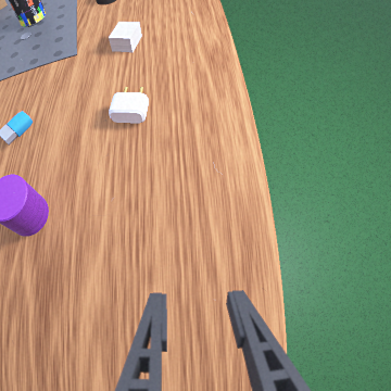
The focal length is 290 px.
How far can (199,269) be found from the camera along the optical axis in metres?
0.256

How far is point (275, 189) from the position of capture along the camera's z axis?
1189mm

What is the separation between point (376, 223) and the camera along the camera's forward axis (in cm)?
113.6

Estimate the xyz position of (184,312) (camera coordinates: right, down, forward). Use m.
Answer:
(-0.008, 0.101, 0.241)

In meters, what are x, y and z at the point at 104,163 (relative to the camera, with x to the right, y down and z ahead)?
(-0.095, -0.034, 0.298)

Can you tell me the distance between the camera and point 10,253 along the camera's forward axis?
25.5 centimetres

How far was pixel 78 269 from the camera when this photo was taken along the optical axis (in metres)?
0.253

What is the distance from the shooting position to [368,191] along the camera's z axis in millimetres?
1196

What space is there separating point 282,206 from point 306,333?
20.00 inches

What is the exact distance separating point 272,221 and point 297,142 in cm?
111.9

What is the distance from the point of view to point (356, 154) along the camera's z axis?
1.273m

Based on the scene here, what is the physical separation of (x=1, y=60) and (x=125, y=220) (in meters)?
0.369

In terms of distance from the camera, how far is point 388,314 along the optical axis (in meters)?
0.976

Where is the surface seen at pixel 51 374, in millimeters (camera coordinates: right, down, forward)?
(-127, 164, 210)

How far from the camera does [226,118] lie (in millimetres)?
324
